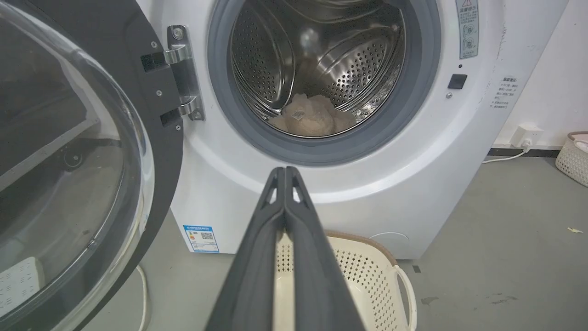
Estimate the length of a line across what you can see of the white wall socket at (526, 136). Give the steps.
True size: about 11.5 cm
Opposite edges: (520, 147), (534, 124)
Apparent size = sqrt((534 - 520)^2 + (147 - 124)^2) = 27 px
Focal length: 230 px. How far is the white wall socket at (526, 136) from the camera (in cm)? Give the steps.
Depth = focal length * true size / apparent size = 230 * 11.5 / 27 = 98.0 cm
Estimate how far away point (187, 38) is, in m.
0.31
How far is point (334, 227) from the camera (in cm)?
50.9
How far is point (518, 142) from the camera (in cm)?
95.1
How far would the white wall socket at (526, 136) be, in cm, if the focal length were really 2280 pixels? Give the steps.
Depth = focal length * true size / apparent size = 2280 * 11.5 / 27 = 971.1 cm
